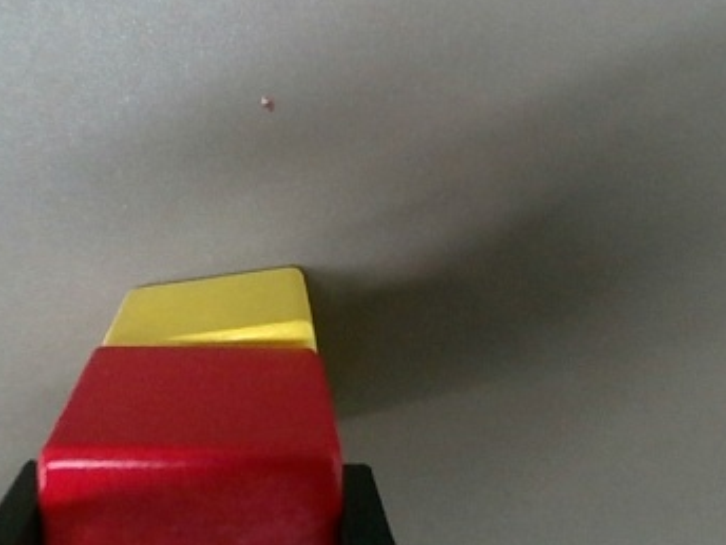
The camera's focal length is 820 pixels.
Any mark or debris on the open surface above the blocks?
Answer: A tiny reddish speck
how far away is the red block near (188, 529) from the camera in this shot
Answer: Somewhere near 135 millimetres.
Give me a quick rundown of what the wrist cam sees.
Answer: A glossy red block sits between the dark gripper fingers at the bottom left, with a yellow block partly hidden behind it. The rest of the view is a plain grey surface with a soft shadow stretching to the right.
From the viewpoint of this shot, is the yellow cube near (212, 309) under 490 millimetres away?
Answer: yes
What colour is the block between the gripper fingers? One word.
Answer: Red
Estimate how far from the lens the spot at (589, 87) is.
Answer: It's about 225 millimetres away.
